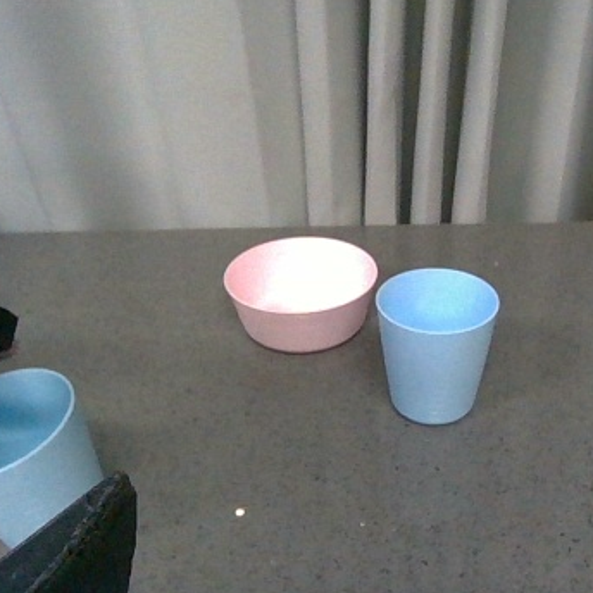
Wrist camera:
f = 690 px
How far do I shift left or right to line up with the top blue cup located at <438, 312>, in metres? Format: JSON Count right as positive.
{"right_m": 0.044}

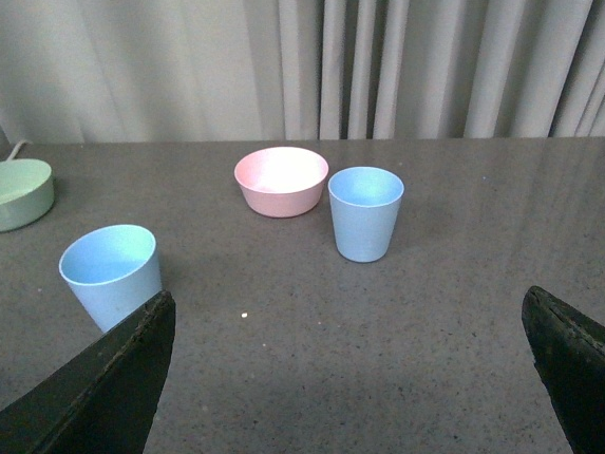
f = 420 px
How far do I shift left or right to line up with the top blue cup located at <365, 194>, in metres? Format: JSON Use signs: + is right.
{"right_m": 0.049}

